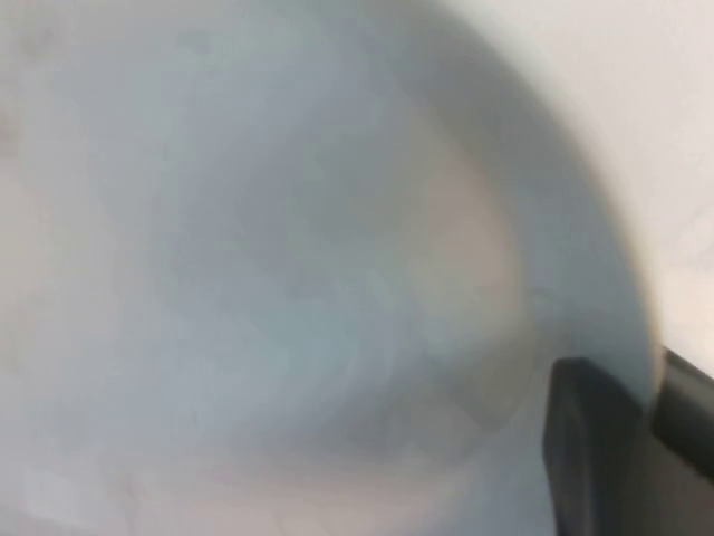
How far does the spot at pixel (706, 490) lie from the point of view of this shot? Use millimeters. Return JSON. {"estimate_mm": 73}
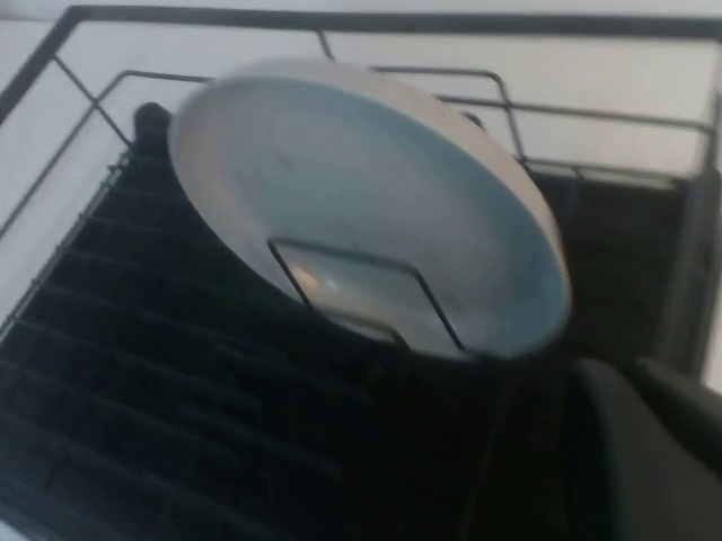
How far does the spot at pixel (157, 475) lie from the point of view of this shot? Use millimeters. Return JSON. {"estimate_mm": 379}
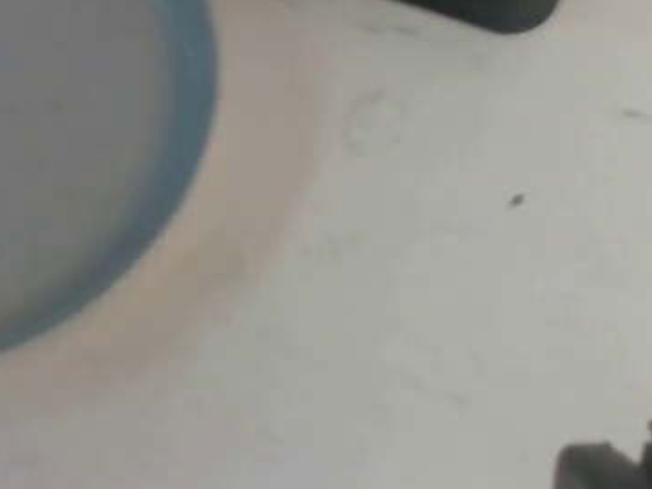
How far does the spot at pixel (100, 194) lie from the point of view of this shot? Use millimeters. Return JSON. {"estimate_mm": 362}
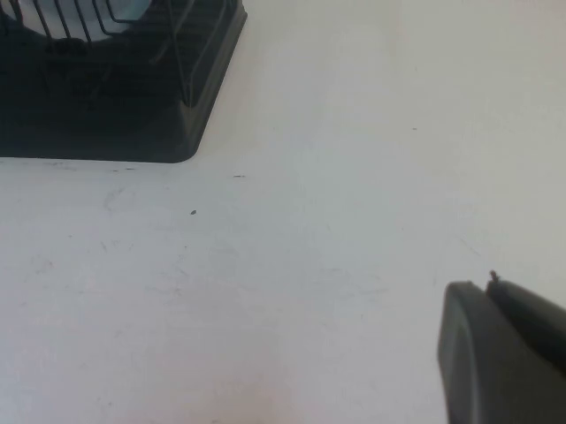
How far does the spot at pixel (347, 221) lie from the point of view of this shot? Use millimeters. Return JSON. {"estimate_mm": 343}
